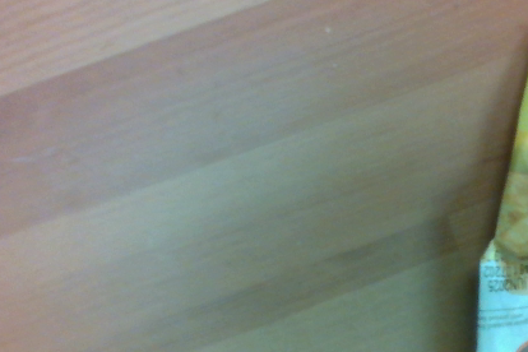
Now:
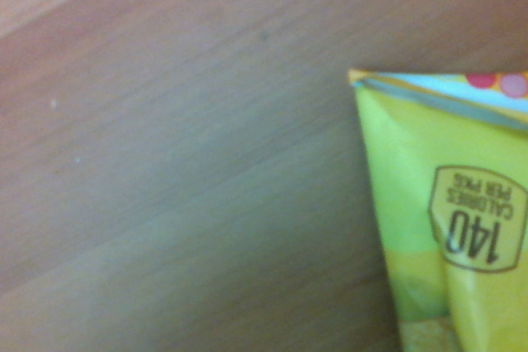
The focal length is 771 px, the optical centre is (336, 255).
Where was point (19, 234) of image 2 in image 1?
[293, 105]
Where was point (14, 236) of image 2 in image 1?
[290, 106]
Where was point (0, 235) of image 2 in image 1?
[282, 104]
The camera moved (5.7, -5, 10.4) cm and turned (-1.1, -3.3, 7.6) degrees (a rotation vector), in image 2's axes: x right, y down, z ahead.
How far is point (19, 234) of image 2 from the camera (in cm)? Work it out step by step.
Same point in image 1: (293, 105)
Lens distortion: small
Without the rotation = (293, 105) rotated by (1.1, 3.3, -7.6) degrees = (317, 94)
Shift in x = 317 - 19 = 298 px
Pixels from centre = 317 - 336 = -19 px
Depth = (focal length * move right - pixels from centre * move ahead) / shift = (771 * 5.7 - (-19) * 10.4) / 298 = (4394.7 - (-197.6)) / 298 = 4592.3 / 298 = 15.4 cm
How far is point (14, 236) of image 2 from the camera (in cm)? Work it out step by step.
Same point in image 1: (290, 106)
Lens distortion: small
Without the rotation = (290, 106) rotated by (1.1, 3.3, -7.6) degrees = (314, 95)
Shift in x = 314 - 14 = 300 px
Pixels from centre = 314 - 336 = -22 px
Depth = (focal length * move right - pixels from centre * move ahead) / shift = (771 * 5.7 - (-22) * 10.4) / 300 = (4394.7 - (-228.8)) / 300 = 4623.5 / 300 = 15.4 cm
